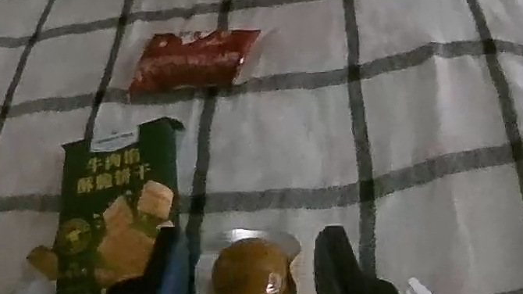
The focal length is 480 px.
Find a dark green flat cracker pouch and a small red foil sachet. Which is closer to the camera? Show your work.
Dark green flat cracker pouch: at (119, 205), depth ≈ 16.3 cm
Small red foil sachet: at (197, 61), depth ≈ 19.3 cm
Compare the depths: 16.3 < 19.3
Closer: dark green flat cracker pouch
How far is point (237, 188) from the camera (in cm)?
17.4
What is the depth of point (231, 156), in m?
0.182
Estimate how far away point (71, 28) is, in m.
0.254
